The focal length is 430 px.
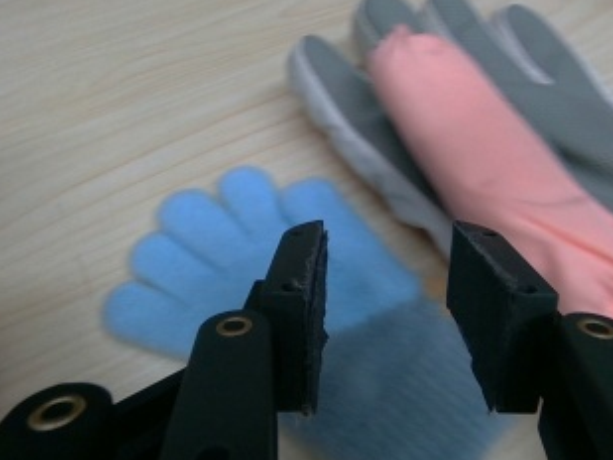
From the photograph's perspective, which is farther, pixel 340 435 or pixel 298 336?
pixel 340 435

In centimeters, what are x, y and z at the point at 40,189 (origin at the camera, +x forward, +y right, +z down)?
(18.4, -10.6, -1.6)

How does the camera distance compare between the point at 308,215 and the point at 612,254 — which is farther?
the point at 308,215

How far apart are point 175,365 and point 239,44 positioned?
0.150 meters

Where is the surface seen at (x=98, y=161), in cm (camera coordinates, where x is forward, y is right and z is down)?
(18.8, -8.6, -2.8)

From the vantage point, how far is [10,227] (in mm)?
177

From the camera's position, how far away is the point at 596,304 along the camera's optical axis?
10.2cm

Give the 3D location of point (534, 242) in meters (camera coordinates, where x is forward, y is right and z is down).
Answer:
(0.107, 0.060, 0.003)

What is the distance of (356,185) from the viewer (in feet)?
0.562

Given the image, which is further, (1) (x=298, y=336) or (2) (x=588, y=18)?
(2) (x=588, y=18)

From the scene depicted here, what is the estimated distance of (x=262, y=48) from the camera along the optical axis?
21.0 cm

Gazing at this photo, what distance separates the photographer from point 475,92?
0.124 metres

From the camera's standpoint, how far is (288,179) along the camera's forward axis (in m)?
0.175

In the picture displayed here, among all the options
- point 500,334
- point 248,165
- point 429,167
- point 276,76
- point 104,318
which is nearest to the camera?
point 500,334

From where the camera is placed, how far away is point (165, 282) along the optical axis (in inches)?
6.32

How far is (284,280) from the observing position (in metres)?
0.079

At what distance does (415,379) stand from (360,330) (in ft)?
0.073

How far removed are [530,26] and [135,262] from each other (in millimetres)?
185

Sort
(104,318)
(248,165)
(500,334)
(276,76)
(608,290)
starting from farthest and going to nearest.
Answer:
(276,76) → (248,165) → (104,318) → (608,290) → (500,334)

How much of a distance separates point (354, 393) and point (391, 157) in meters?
0.076

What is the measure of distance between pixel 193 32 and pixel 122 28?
3.6cm

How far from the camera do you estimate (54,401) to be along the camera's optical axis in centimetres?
6.1

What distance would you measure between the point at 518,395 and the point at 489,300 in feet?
0.056
